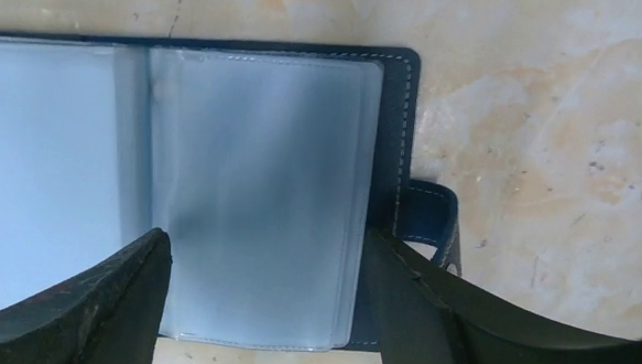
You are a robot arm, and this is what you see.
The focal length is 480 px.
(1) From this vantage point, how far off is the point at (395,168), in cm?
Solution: 15.5 cm
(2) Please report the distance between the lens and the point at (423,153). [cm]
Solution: 15.6 cm
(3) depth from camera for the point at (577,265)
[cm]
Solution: 17.0 cm
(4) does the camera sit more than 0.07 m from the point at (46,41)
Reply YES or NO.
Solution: YES
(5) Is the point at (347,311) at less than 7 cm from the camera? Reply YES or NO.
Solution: NO
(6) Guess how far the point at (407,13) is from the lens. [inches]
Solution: 5.7 in
